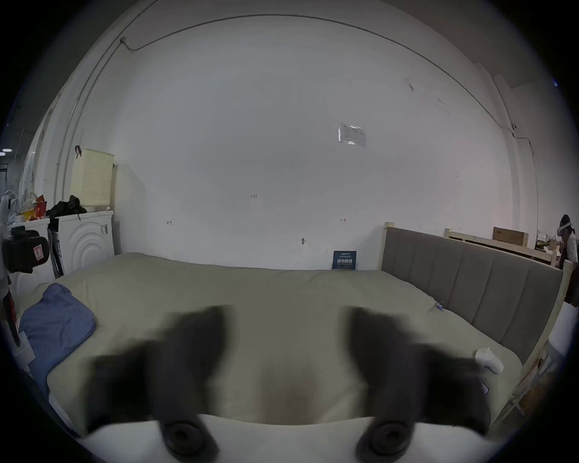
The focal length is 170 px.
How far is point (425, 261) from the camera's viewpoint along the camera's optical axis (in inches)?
26.26

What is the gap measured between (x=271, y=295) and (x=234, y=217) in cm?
59.5

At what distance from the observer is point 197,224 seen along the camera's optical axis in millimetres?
1070

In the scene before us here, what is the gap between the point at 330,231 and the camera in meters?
1.142

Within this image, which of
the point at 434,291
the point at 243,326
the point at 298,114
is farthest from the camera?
the point at 298,114

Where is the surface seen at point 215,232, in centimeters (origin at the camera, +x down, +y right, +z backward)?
(0.4, -49.7, -108.5)

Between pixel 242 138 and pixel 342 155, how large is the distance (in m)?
0.693

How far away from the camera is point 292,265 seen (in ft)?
3.773

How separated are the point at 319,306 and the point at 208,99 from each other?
152.3 centimetres

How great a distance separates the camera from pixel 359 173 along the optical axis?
3.619 feet

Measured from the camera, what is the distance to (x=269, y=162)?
105.3cm

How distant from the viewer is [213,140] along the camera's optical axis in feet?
3.282

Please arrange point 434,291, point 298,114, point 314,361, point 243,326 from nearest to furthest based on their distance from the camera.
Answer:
1. point 314,361
2. point 243,326
3. point 434,291
4. point 298,114

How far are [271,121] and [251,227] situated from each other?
74.2 centimetres

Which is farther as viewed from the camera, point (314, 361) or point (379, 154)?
point (379, 154)

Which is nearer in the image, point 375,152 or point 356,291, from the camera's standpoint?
point 356,291

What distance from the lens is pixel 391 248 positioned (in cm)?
99.1

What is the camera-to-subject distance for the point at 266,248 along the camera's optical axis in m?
1.122

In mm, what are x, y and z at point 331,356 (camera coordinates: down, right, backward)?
(332, 111, -370)

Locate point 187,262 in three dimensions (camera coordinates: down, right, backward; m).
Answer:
(0.212, -0.709, -1.038)

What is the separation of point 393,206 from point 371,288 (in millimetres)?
719

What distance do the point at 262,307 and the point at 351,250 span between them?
0.794m

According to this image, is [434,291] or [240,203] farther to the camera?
[240,203]
